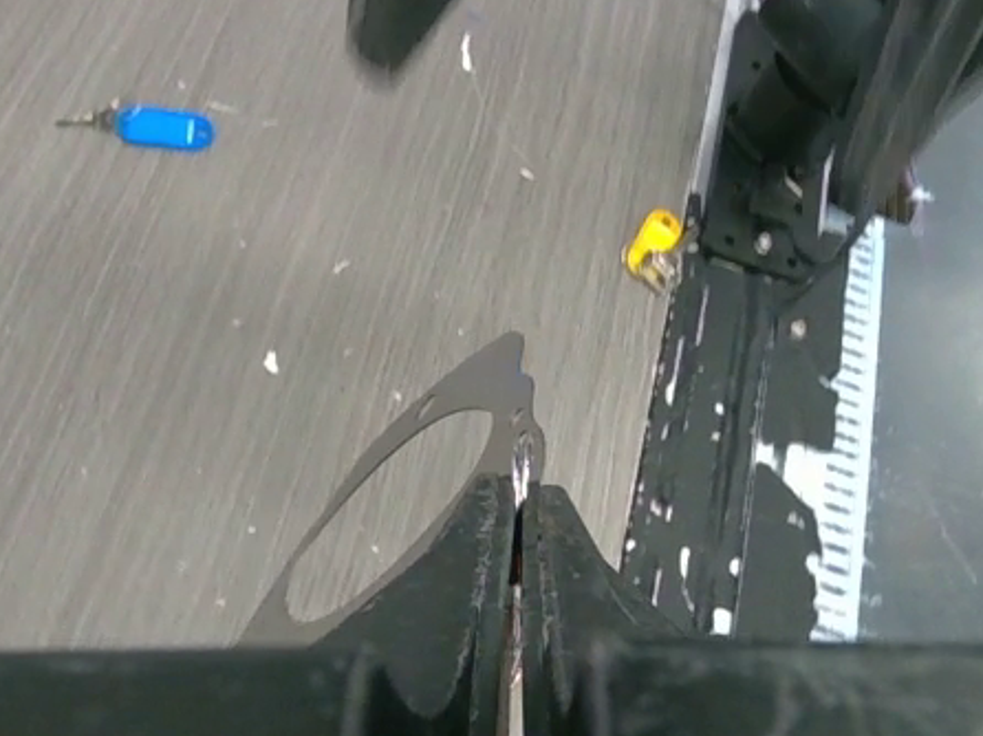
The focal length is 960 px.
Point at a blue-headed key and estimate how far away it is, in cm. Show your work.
Location: (161, 128)
Edge pixels: (74, 117), (214, 134)
Apparent size = sqrt((214 - 74)^2 + (134 - 117)^2) = 141 px
Real size ≈ 7.1 cm
Distance from the camera = focal length * real size / apparent size = 960 * 7.1 / 141 = 48.3 cm
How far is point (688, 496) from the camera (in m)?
0.492
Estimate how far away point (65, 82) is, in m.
0.499
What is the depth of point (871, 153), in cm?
13.6
